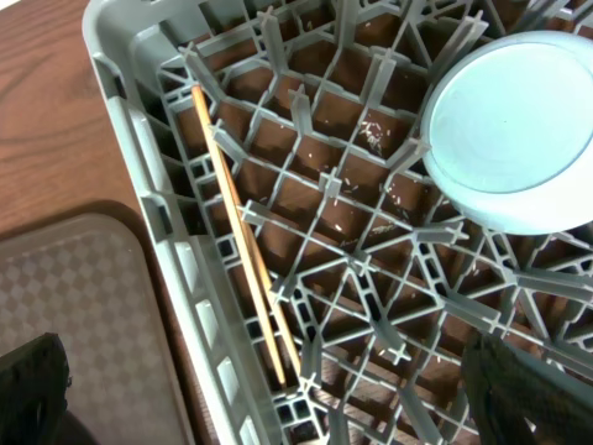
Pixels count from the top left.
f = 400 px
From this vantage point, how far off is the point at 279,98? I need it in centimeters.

Close to 32.7 cm.

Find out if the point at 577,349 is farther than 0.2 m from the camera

Yes

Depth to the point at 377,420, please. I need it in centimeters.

It's about 31.3 cm away.

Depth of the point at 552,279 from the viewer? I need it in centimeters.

The depth is 27.9 cm.

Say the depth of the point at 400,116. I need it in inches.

The depth is 12.2 in.

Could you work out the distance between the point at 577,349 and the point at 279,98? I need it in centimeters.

The distance is about 28.2 cm.

